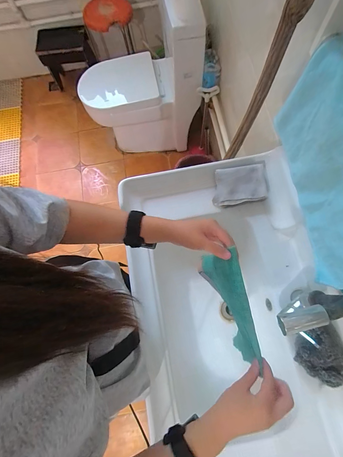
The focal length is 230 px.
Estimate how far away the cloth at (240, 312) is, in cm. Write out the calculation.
Endpoints: (231, 248), (261, 374)
Physical size ≈ 25.5 cm
Apparent size = √((261 − 231)² + (374 − 248)²) = 130 px
Depth = focal length × physical size ÷ apparent size = 230 × 25.5 ÷ 130 = 45.1 cm
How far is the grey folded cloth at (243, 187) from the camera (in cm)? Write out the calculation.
Endpoints: (212, 198), (268, 189)
Physical size ≈ 15.6 cm
Apparent size = √((268 − 212)² + (198 − 189)²) = 57 px
Depth = focal length × physical size ÷ apparent size = 230 × 15.6 ÷ 57 = 62.9 cm
